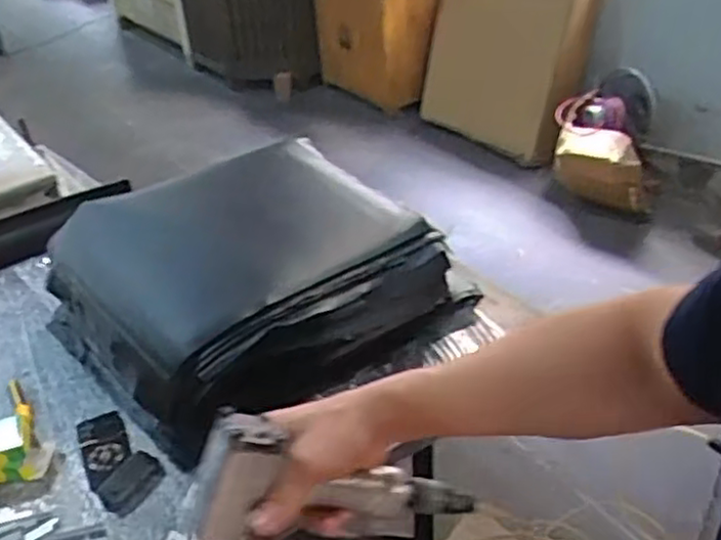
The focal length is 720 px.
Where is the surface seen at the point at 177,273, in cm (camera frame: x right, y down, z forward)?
(-32.4, 0.6, 126.5)

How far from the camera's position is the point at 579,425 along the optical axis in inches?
20.75

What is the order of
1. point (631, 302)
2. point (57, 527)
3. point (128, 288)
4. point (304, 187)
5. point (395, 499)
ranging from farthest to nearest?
point (304, 187) → point (128, 288) → point (57, 527) → point (395, 499) → point (631, 302)

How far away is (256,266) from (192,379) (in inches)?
9.74

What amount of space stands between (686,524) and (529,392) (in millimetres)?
1560

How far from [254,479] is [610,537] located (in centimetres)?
158.2

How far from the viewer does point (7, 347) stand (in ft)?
4.999

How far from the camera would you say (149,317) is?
1.255m

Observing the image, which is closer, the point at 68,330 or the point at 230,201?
the point at 230,201

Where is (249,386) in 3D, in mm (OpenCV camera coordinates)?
(-183, 191, 1178)

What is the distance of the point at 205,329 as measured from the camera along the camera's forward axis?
1.237m

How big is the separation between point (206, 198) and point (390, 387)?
93.2 centimetres

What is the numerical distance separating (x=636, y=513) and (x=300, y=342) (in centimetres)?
113.8

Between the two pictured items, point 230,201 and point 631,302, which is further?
point 230,201

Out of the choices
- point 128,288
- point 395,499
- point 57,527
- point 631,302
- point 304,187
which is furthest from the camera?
point 304,187

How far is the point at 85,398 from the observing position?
1.365 meters

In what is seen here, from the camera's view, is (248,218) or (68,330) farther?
(68,330)

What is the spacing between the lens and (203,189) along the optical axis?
4.642 feet

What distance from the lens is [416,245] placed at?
1355 millimetres

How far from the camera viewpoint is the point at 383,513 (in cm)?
58.5

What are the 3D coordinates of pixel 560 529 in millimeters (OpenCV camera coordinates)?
(515, 668, 1850)

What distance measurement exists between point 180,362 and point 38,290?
667 mm

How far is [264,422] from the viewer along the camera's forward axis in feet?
1.755
